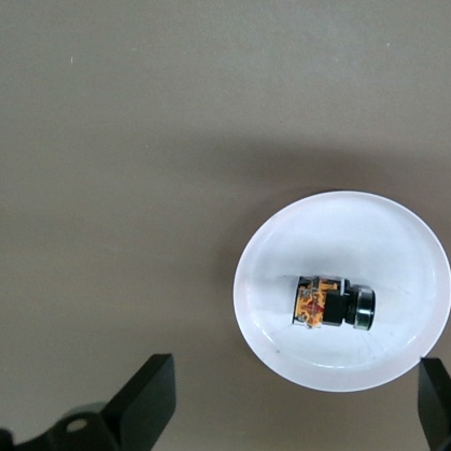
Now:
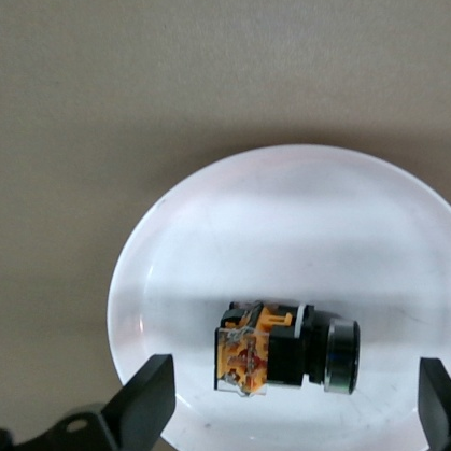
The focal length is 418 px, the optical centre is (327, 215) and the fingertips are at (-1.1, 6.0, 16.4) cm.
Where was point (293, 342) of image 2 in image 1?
[339, 298]
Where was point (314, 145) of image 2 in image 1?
[358, 192]
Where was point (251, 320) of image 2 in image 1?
[314, 285]
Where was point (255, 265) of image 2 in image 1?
[316, 254]
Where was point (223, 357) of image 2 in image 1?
[299, 305]
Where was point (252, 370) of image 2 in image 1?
[314, 314]
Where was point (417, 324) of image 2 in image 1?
[407, 295]
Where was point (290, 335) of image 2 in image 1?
[337, 294]
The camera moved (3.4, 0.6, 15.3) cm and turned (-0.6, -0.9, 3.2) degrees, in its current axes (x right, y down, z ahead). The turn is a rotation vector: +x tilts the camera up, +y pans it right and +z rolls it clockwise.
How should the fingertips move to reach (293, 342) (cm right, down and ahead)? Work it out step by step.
In image 1: (339, 298)
Lens distortion: small
Corrected for the turn = (339, 298) rotated by (0.6, 0.9, -3.2) degrees = (350, 293)
Parallax in x = 350 − 293 = 57 px
Pixels from centre = 350 − 327 = 23 px
Depth = (focal length × move right − pixels from centre × move ahead) ÷ parallax = (418 × 3.4 − 23 × 15.3) ÷ 57 = (1421.2 − 351.9) ÷ 57 = 1069.3 ÷ 57 = 18.8 cm
Right of the camera = (x − centre x) × depth ÷ focal length = (293 − 327) × 18.8 ÷ 418 = -1.5 cm
Down from the camera = (y − centre y) × depth ÷ focal length = (342 − 215) × 18.8 ÷ 418 = 5.7 cm
From the fingertips = (right, down, depth) − fingertips = (-1.5, 5.7, 18.8) − (-1.1, 6.0, 16.4) = (-0.4, -0.3, 2.4) cm
Would the fingertips close on that exact spot? no
